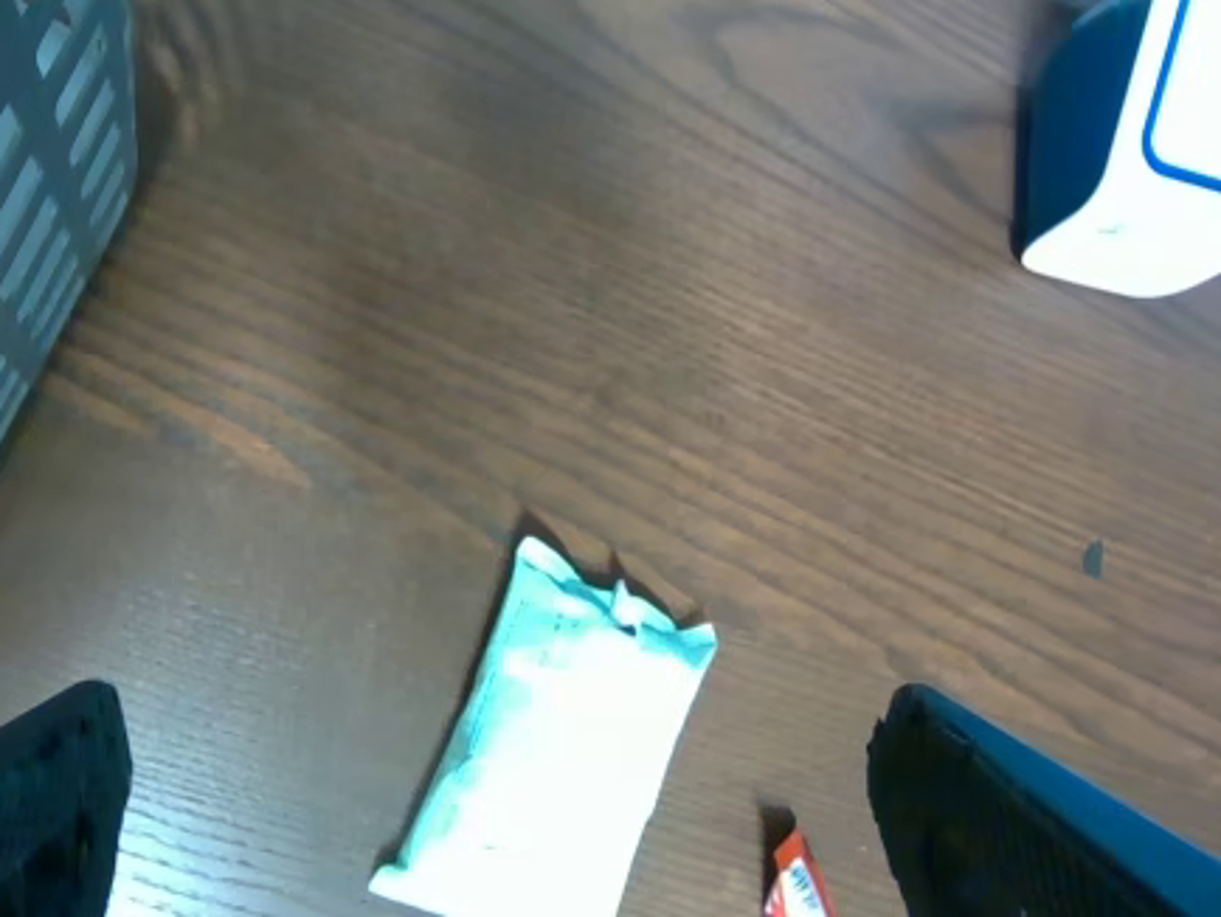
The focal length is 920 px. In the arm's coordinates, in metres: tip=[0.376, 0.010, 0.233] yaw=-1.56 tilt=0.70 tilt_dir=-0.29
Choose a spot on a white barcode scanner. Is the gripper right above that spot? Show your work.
White barcode scanner: at (1171, 91)
Where the gripper would land: (318, 642)
Error right in the picture ≈ 0.322 m
Error up in the picture ≈ 0.221 m
Picture right, in the arm's axes = (cos(yaw), sin(yaw)) = (cos(-1.56), sin(-1.56)) = (0.011, -1.000)
Picture up, in the arm's axes = (-sin(yaw), cos(yaw)) = (1.000, 0.011)
Move = error right × picture right + error up × picture up = 0.322 × (0.011, -1.000) + 0.221 × (1.000, 0.011) = (0.225, -0.320) m
Goal = tip + move = (0.376, 0.010) + (0.225, -0.320) = (0.601, -0.310) m
Distance to move = √(0.225² + (-0.320)²) = 0.391 m
Lined up (within 0.02 m)? 0.391 ≥ 0.02, so no
